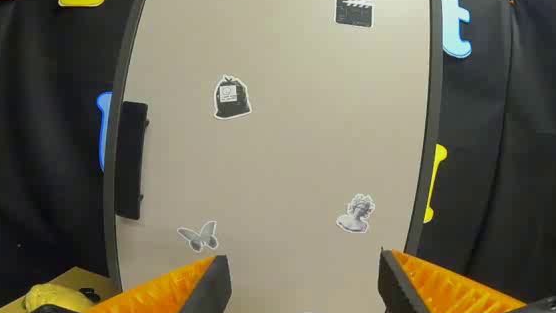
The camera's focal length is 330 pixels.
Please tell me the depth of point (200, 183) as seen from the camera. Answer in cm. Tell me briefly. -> 35.8 centimetres or so.
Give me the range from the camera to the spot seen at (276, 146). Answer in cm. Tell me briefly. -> It's roughly 35.3 centimetres from the lens.
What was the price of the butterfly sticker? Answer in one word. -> Unknown
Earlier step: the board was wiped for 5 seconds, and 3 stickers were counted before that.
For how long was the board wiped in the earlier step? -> 5 seconds
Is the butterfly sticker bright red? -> No, the butterfly sticker is grey.
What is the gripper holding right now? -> Nothing, it's empty
